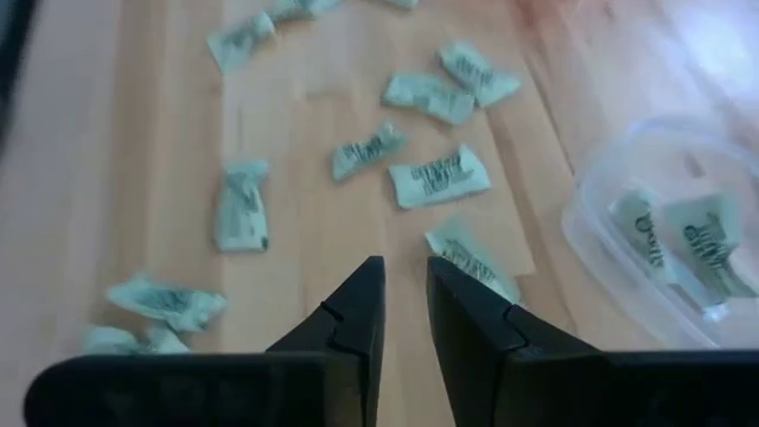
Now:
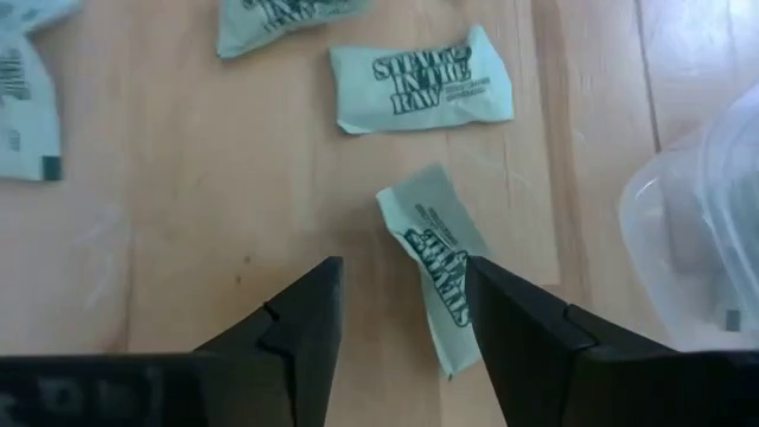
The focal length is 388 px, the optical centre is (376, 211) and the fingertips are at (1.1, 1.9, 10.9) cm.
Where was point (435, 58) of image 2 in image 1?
[442, 164]
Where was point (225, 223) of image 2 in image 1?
[347, 260]
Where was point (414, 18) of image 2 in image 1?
[428, 146]
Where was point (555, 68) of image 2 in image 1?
[510, 158]
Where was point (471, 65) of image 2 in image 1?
[462, 165]
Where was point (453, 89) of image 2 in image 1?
[455, 178]
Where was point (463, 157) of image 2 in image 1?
[467, 211]
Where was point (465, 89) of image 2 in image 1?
[461, 177]
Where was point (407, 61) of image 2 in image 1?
[428, 168]
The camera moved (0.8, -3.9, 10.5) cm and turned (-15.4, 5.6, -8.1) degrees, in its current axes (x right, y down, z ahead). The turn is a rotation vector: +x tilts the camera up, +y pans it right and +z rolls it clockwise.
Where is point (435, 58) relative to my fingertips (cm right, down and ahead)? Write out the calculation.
Same point in image 1: (442, 164)
Lens distortion: small
Without the rotation = (442, 164) rotated by (15.4, -5.6, 8.1) degrees = (421, 61)
Parallax in x = 421 - 435 = -14 px
Pixels from centre = 421 - 376 = 45 px
Depth = (focal length · move right - pixels from centre · move ahead) / parallax = (388 · 0.8 - 45 · 10.5) / (-14) = (310.4 - 472.5) / (-14) = -162.1 / (-14) = 11.6 cm
Right of the camera = (x - centre x) · depth / focal length = (435 - 376) · 11.6 / 388 = 1.8 cm
Down from the camera = (y - centre y) · depth / focal length = (58 - 211) · 11.6 / 388 = -4.6 cm
From the fingertips = (right, down, depth) - fingertips = (1.8, -4.6, 11.6) - (1.1, 1.9, 10.9) = (0.7, -6.5, 0.7) cm
If I closed now, would that point be between the fingertips? no
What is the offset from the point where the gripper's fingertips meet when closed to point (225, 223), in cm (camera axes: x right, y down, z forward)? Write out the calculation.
Same point in image 1: (347, 260)
Lens distortion: small
Without the rotation = (347, 260) rotated by (15.4, -5.6, 8.1) degrees = (309, 148)
Parallax in x = 309 - 225 = 84 px
Pixels from centre = 309 - 376 = -67 px
Depth = (focal length · move right - pixels from centre · move ahead) / parallax = (388 · 0.8 - (-67) · 10.5) / 84 = (310.4 - (-703.5)) / 84 = 1013.9 / 84 = 12.1 cm
Right of the camera = (x - centre x) · depth / focal length = (225 - 376) · 12.1 / 388 = -4.7 cm
Down from the camera = (y - centre y) · depth / focal length = (223 - 211) · 12.1 / 388 = 0.4 cm
From the fingertips = (right, down, depth) - fingertips = (-4.7, 0.4, 12.1) - (1.1, 1.9, 10.9) = (-5.8, -1.5, 1.2) cm
If I closed now, would that point be between the fingertips? no
